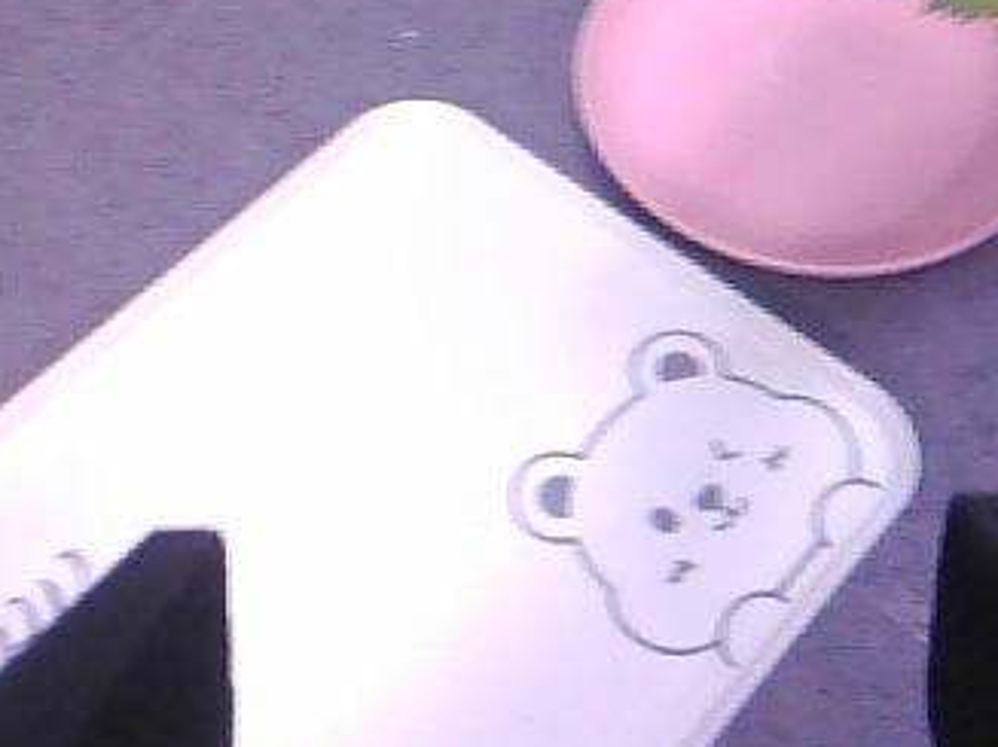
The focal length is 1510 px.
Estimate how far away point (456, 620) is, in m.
0.504
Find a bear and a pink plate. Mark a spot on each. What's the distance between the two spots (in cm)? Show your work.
Bear: pixel (700, 501), depth ~ 52.7 cm
Pink plate: pixel (822, 126), depth ~ 63.0 cm
Gap across the image ~ 15.1 cm
Depth gap = 63.0 - 52.7 = 10.3 cm
Total distance = sqrt(gap across the image**2 + depth gap**2) = sqrt(15.1**2 + 10.3**2) = 18.3 cm
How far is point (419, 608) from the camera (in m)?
0.506
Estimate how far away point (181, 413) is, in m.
0.552
